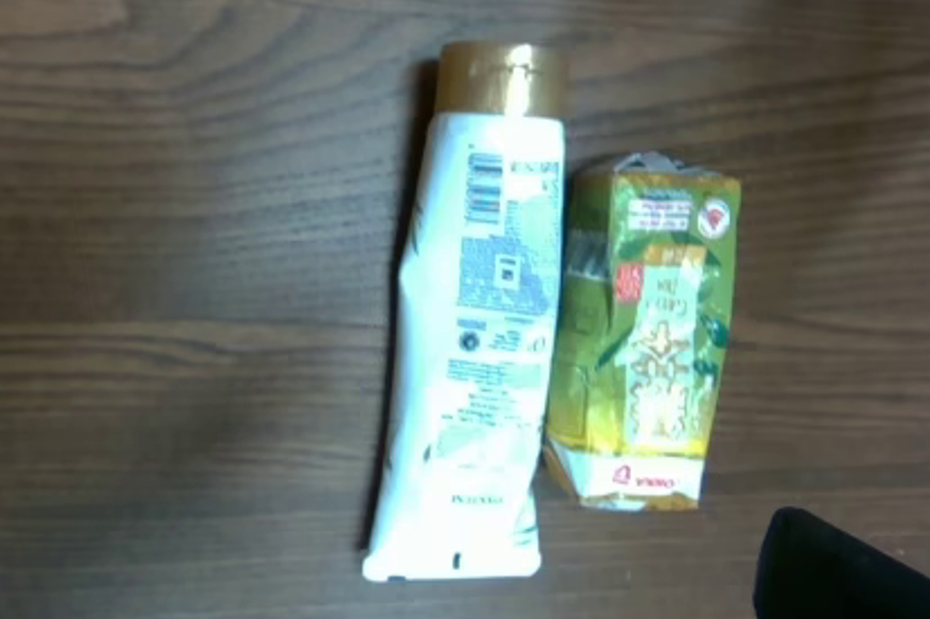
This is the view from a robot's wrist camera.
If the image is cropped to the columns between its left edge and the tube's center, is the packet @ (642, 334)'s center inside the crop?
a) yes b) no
b
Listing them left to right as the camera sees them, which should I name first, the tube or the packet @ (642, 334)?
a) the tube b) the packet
a
